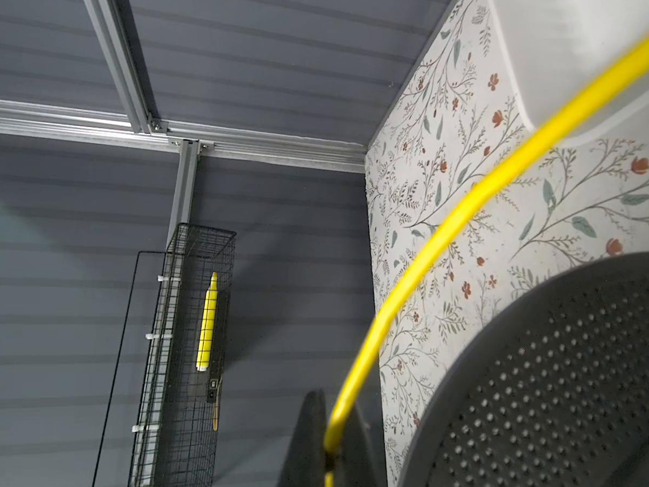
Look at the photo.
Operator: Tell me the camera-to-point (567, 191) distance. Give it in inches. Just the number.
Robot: 11.0
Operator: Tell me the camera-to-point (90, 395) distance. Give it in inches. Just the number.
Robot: 23.4
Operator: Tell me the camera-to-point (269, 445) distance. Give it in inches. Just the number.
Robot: 24.9
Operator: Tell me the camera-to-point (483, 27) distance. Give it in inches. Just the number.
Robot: 15.1
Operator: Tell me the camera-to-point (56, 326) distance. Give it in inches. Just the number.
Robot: 24.0
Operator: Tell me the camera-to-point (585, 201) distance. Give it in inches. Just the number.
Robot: 10.5
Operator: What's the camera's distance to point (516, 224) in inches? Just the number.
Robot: 13.1
